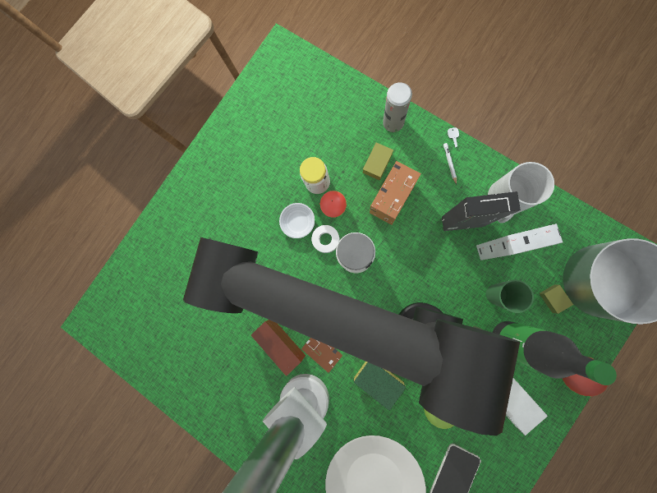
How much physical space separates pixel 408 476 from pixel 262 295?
599 mm

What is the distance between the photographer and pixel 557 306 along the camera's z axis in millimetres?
739

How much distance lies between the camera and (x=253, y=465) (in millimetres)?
496

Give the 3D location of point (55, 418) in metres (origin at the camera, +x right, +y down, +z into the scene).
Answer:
(-1.233, 0.777, 1.497)

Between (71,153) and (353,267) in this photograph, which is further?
(71,153)

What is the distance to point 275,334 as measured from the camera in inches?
29.32

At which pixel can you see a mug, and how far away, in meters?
(526, 185), 0.773 meters

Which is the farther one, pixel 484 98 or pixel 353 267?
pixel 484 98

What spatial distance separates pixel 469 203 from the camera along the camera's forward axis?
61.6cm

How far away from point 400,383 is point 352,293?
225 mm

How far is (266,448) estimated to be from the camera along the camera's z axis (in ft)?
1.748

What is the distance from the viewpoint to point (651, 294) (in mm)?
711

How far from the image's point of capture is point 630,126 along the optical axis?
1.400 m

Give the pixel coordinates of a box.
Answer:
(520, 242)

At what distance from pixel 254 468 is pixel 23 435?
1.711m

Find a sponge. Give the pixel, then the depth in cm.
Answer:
(379,384), 74.1 cm

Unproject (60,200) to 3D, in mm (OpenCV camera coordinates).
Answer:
(-1302, -225, 1610)

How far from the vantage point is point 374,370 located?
0.746 metres

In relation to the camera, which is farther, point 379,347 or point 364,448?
point 364,448

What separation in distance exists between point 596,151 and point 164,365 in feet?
5.866

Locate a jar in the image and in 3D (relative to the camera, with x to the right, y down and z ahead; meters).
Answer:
(314, 175), at (-0.030, -0.159, 0.743)
